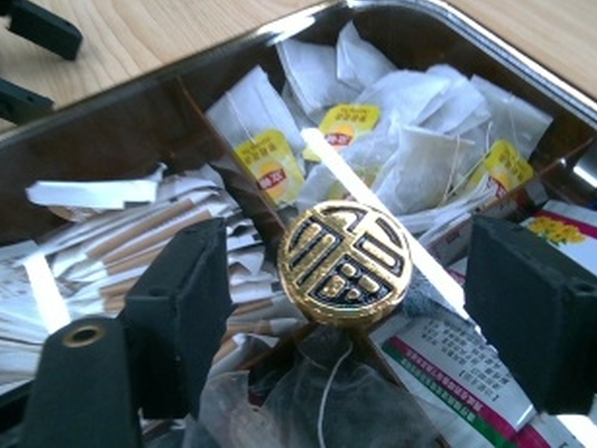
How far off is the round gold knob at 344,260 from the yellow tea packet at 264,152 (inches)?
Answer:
4.0 inches.
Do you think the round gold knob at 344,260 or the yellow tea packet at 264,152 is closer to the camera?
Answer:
The round gold knob.
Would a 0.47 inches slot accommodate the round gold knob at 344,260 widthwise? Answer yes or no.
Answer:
No.
